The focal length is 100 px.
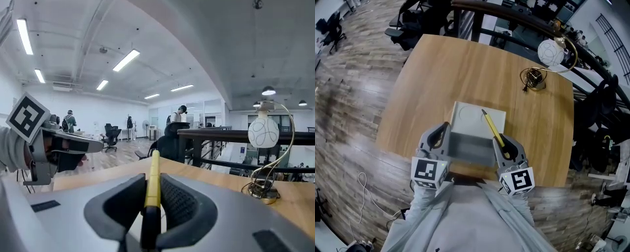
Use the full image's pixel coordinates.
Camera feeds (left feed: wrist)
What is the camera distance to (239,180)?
16.03 inches

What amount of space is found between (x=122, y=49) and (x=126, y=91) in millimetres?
3204

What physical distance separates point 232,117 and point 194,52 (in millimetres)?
5368

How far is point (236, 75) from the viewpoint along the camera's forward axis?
10.418 ft

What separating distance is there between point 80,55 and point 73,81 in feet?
5.94

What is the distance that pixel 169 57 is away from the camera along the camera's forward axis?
318.8cm

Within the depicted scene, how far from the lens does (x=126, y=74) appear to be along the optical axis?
409.8cm

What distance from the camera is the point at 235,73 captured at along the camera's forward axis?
120.53 inches

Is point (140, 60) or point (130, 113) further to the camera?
point (130, 113)

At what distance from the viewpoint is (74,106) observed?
404.4 cm

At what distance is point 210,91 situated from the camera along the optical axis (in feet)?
14.34

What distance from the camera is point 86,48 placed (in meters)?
2.11

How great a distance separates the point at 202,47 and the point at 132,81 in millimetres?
4238

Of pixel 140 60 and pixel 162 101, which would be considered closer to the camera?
pixel 140 60

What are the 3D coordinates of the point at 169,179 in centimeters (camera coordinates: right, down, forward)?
(1.1, 5.2, 9.0)

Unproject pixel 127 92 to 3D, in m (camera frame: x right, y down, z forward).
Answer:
(-1.832, -2.060, 5.757)
